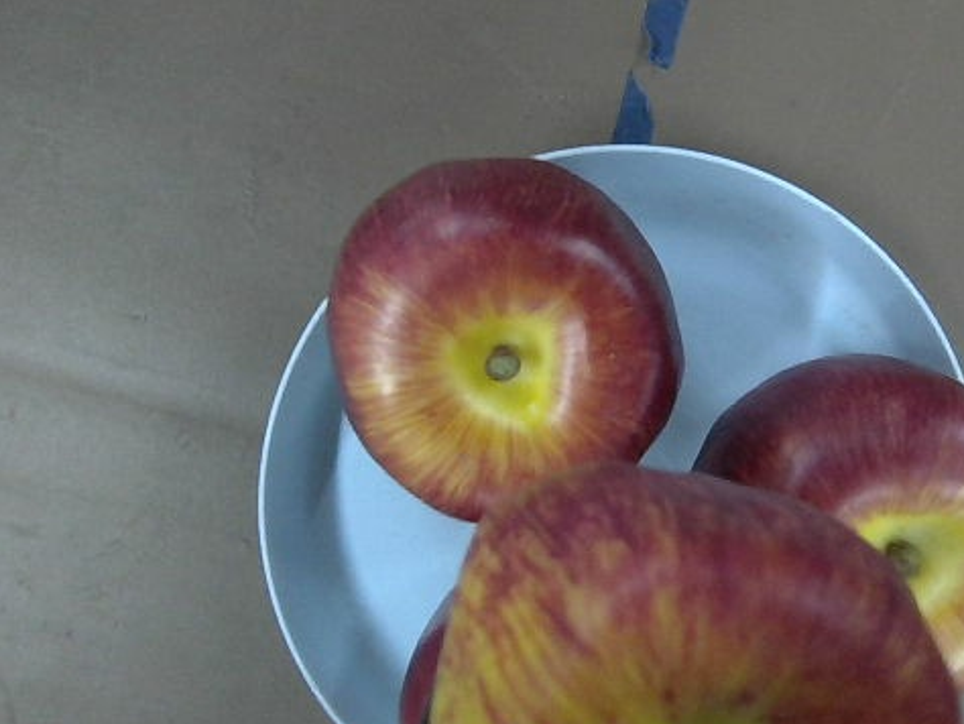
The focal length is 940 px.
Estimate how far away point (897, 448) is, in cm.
18.8
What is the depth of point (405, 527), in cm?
25.1
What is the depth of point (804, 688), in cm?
10.2
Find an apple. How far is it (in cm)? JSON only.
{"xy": [509, 350], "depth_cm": 18.3}
